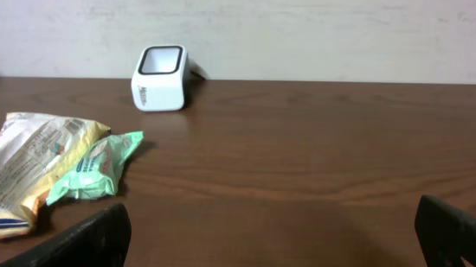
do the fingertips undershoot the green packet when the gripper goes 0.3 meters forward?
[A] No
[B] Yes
A
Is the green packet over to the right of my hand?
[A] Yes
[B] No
B
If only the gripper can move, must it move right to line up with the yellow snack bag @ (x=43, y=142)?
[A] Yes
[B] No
B
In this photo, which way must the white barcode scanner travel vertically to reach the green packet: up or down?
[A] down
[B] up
A
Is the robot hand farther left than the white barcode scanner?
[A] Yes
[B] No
B
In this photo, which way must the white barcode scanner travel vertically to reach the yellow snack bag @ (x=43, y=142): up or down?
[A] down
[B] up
A
